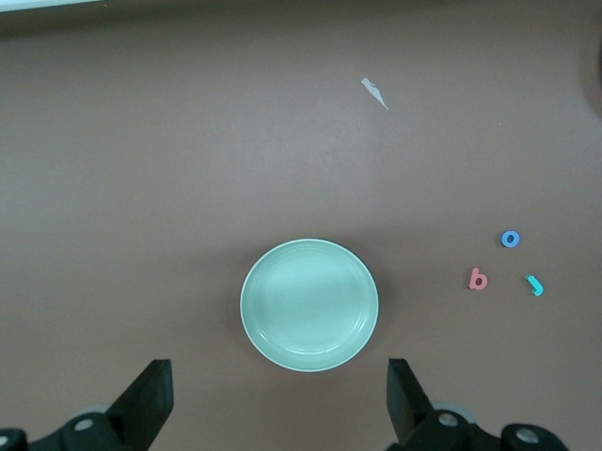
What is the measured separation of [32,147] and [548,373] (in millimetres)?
844

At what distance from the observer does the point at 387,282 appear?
0.54m

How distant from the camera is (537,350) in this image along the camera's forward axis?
553 mm

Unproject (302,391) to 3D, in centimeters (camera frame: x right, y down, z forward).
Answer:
(-0.2, 25.1, 56.3)

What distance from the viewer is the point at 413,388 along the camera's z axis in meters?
0.12

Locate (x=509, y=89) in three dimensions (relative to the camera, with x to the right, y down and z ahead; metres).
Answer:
(0.289, -0.197, 0.508)

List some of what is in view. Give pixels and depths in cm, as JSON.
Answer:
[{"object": "green plate", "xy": [308, 304], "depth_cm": 54.2}]

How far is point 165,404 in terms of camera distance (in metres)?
0.14

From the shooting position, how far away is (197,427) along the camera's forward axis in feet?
1.87

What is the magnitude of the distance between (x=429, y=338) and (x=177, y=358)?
15.24 inches

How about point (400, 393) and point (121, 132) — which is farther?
point (121, 132)

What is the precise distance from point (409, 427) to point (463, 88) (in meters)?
0.51

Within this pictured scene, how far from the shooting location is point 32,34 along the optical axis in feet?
1.65

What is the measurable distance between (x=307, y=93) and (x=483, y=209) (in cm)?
30.5

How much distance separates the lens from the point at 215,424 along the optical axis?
57.0 centimetres

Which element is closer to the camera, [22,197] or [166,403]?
[166,403]

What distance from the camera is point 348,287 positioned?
1.757 ft
